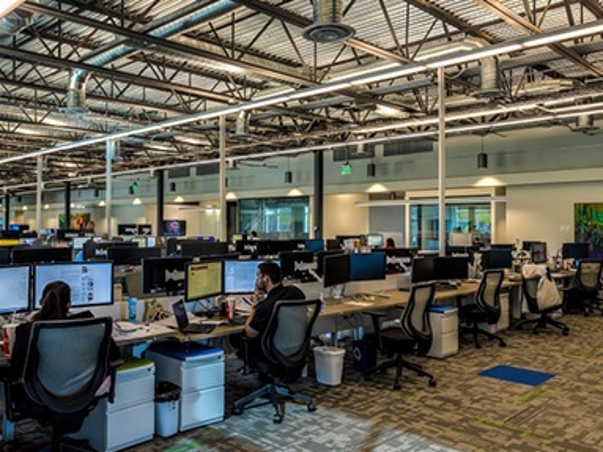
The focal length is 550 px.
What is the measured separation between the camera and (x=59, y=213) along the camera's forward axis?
26.8 meters

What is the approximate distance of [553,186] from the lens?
500 inches

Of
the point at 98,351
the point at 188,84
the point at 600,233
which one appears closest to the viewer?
the point at 98,351

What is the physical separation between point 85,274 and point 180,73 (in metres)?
5.80

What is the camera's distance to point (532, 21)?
5.40m

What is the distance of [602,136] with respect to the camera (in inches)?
467

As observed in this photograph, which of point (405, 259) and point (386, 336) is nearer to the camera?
point (386, 336)

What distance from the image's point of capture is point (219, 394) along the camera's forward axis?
13.0ft

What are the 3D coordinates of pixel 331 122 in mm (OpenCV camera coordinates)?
(626, -2242, 12022)

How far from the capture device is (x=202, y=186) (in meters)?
19.3

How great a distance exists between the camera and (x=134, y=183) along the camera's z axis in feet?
64.4

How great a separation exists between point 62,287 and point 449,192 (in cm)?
1244

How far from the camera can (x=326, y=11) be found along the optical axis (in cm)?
433

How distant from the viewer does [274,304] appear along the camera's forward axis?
3.85 meters

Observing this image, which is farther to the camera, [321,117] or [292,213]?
[292,213]

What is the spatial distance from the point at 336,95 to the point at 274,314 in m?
5.71

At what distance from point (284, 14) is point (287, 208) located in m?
13.1

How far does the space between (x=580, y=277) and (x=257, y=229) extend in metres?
12.1

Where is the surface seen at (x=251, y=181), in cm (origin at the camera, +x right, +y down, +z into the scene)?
(-171, -145, 1823)

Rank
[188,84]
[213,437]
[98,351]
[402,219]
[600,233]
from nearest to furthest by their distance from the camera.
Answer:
[98,351]
[213,437]
[188,84]
[600,233]
[402,219]

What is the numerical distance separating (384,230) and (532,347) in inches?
370

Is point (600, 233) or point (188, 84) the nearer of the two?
point (188, 84)

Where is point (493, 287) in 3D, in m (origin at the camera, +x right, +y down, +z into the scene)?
(2.32, 0.75, 6.72)
